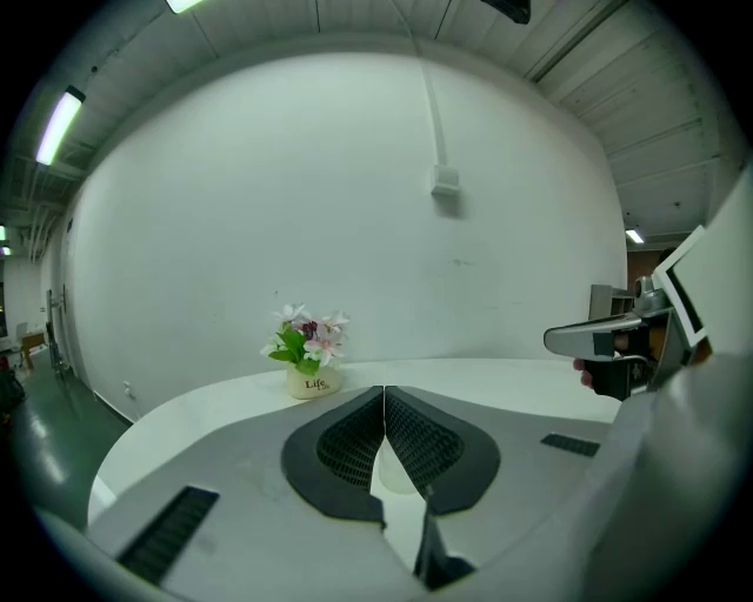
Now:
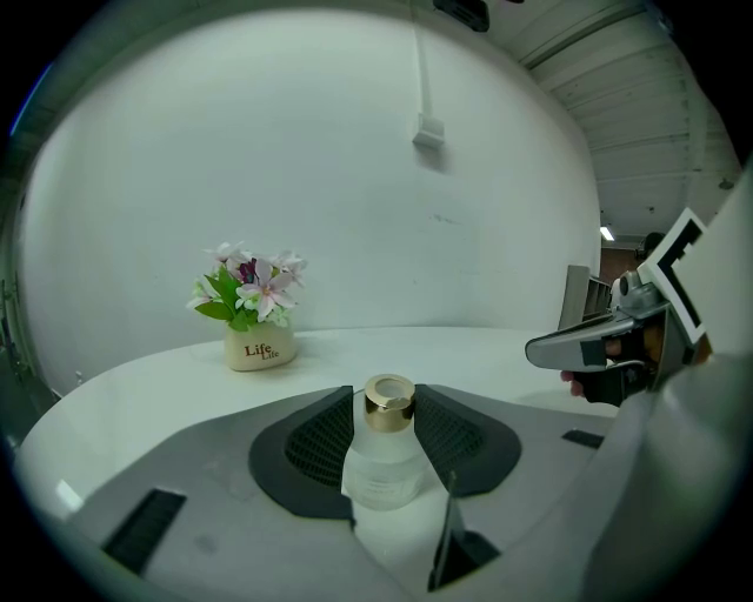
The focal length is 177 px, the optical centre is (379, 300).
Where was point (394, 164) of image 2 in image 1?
[416, 217]
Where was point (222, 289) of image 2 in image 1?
[287, 340]
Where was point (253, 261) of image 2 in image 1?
[314, 324]
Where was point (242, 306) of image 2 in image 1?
[309, 358]
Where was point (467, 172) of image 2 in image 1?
[483, 213]
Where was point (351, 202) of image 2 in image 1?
[381, 257]
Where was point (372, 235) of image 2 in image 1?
[400, 283]
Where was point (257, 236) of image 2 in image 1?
[305, 288]
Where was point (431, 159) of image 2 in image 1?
[448, 206]
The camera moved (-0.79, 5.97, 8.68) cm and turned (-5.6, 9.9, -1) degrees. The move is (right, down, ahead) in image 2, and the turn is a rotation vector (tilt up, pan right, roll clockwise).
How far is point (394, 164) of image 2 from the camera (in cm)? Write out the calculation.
In image 1: (416, 217)
Lens distortion: too large to triangulate
Depth ≈ 39.2 cm
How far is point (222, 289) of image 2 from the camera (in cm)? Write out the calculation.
In image 1: (287, 340)
Lens distortion: too large to triangulate
Depth ≈ 18.4 cm
